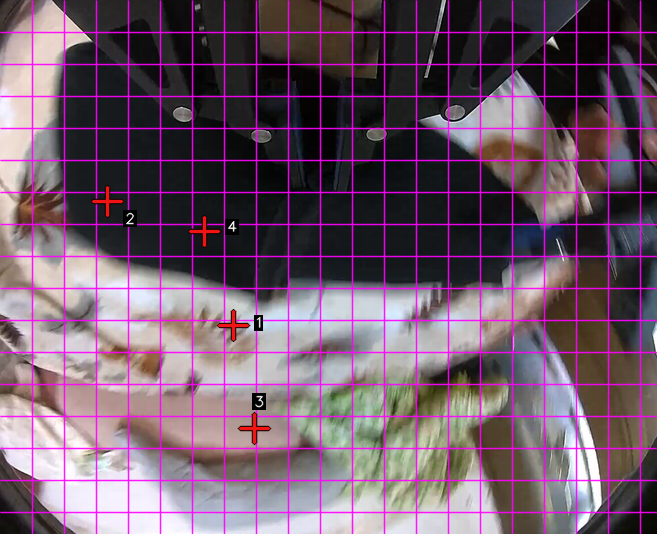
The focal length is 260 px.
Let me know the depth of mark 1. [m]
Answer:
approximately 0.270 m
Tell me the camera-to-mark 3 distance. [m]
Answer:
approximately 0.501 m
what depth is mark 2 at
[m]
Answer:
approximately 0.106 m
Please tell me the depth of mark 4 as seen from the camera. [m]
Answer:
approximately 0.141 m
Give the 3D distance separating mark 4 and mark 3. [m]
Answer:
approximately 0.546 m
